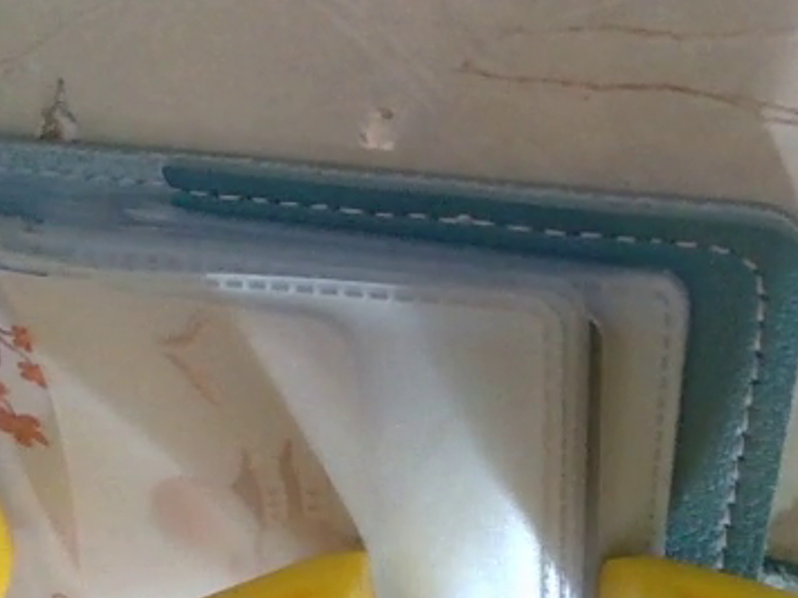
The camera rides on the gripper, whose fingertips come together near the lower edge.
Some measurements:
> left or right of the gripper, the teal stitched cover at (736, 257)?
right
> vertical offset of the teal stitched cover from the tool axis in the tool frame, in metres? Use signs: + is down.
-0.041
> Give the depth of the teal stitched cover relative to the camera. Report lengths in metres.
0.071
